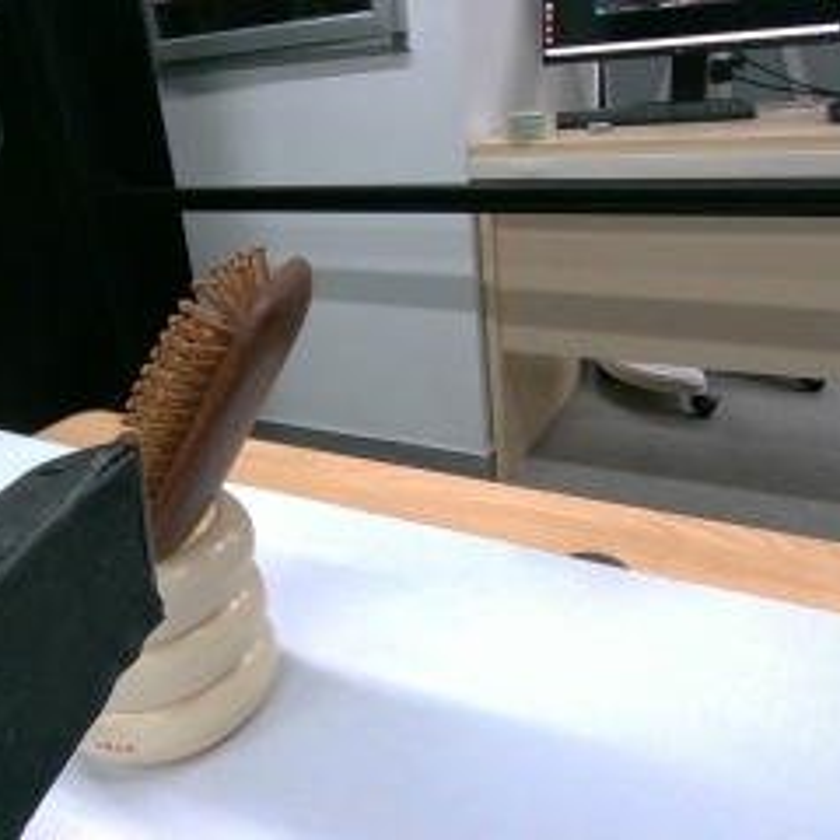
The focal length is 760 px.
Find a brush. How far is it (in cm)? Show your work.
Location: (208, 376)
Edge pixels: (143, 365), (253, 420)
Span in pixels = √((253 - 143)² + (420 - 365)²) = 123 px
True span ≈ 4.7 cm
Depth = focal length × true span / span in pixels = 760 × 4.7 / 123 = 29.0 cm
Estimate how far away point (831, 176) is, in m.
1.138
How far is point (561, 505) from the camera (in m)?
0.534
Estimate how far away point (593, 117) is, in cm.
148.6
